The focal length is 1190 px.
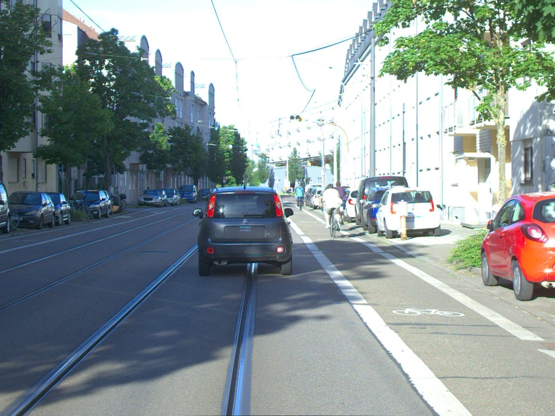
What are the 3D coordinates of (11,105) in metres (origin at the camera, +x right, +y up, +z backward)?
(-9.81, 3.76, -43.90)

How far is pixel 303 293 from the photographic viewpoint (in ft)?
53.8

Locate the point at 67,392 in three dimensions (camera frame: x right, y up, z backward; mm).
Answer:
(-1529, -1337, -8665)

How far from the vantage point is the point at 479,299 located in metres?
16.6

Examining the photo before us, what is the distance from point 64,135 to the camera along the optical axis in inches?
2428

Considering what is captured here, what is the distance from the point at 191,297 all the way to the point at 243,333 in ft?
12.1

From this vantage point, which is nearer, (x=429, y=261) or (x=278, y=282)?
(x=278, y=282)

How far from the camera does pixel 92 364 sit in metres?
9.99

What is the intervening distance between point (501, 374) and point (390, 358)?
1.15 m

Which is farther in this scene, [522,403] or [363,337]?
[363,337]

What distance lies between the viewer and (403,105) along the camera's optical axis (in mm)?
66169

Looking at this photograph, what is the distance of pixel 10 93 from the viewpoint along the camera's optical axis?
145 ft

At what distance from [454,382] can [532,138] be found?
25.7 metres

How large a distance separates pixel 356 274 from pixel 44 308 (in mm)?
7240

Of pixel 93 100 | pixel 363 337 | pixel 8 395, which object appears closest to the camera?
pixel 8 395

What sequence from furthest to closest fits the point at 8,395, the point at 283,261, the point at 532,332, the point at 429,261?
the point at 429,261 → the point at 283,261 → the point at 532,332 → the point at 8,395

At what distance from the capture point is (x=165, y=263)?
2234cm

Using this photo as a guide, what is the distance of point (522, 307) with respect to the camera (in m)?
15.6

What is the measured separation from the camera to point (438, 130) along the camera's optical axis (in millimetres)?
51615

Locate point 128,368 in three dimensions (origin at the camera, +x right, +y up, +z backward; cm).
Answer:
(-123, -131, -977)

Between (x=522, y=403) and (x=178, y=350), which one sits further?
(x=178, y=350)

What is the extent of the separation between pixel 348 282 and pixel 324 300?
117 inches

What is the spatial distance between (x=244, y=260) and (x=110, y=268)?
2759mm
